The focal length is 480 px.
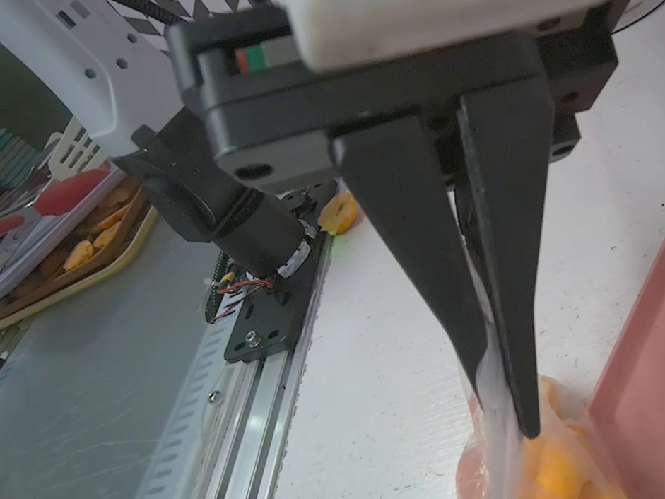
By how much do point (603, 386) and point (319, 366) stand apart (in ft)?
0.679

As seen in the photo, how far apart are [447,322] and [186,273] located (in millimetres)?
497

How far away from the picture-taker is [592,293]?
245 mm

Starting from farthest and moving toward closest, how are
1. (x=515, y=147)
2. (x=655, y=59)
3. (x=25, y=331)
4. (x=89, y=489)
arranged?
(x=25, y=331)
(x=89, y=489)
(x=655, y=59)
(x=515, y=147)

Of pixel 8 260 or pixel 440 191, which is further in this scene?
pixel 8 260

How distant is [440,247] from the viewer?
0.113m

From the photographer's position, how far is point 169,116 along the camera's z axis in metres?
0.381

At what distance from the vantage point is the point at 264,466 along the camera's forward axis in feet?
1.088

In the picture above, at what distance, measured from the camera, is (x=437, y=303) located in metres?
0.116

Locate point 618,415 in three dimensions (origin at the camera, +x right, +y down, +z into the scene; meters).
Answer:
(0.133, 0.073, 0.192)

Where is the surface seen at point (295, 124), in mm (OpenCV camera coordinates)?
(-6, -25, 111)

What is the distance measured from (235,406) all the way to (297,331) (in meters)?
0.067

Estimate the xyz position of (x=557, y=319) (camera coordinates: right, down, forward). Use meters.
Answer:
(0.129, 0.038, 0.250)

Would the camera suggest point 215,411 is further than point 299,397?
Yes

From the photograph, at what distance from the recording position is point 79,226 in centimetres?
78.2

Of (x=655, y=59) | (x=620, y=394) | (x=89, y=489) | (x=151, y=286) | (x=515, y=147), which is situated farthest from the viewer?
(x=151, y=286)

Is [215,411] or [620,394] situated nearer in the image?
[620,394]

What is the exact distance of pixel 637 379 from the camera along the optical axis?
0.643ft

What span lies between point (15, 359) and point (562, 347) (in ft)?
2.244

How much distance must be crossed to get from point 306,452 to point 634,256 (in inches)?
9.21

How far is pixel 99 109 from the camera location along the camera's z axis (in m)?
0.368

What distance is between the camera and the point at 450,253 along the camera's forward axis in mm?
113
